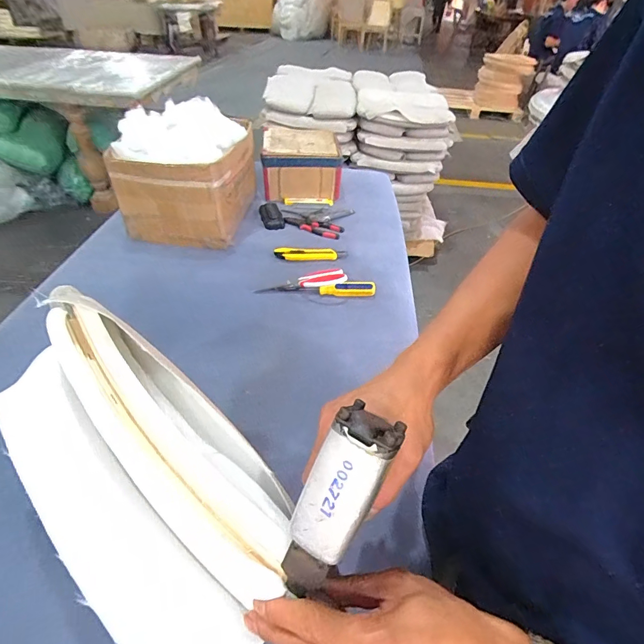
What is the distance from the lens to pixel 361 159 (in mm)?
1875

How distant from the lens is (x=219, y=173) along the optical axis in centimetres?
79.9

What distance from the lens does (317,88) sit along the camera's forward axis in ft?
6.57

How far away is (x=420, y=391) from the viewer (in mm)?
300

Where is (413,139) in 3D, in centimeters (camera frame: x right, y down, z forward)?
(42.8, -85.5, 184.0)

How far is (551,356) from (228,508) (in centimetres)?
25.6

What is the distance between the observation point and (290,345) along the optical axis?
2.300ft

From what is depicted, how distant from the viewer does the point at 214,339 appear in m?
0.69

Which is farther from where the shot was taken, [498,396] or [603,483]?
[498,396]

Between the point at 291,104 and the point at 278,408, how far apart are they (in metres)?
1.70

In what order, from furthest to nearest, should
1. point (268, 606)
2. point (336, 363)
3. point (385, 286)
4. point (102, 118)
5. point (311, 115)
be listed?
point (102, 118) → point (311, 115) → point (385, 286) → point (336, 363) → point (268, 606)

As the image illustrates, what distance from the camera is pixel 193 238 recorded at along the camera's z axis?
90.3 centimetres

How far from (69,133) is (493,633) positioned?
292.7cm

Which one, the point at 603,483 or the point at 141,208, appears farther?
the point at 141,208

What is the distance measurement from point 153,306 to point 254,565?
0.57 metres

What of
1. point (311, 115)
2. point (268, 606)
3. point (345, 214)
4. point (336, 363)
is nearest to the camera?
point (268, 606)

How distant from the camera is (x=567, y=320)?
24.5 centimetres

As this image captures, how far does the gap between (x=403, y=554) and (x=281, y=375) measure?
31.4cm

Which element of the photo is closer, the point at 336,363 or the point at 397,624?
the point at 397,624

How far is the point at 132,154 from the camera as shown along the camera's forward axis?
32.19 inches

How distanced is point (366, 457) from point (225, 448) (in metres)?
0.17

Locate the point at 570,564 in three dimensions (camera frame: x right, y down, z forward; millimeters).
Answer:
(156, 152, 247)

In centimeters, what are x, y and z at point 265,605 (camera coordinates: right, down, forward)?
(-3.7, 18.6, 25.8)
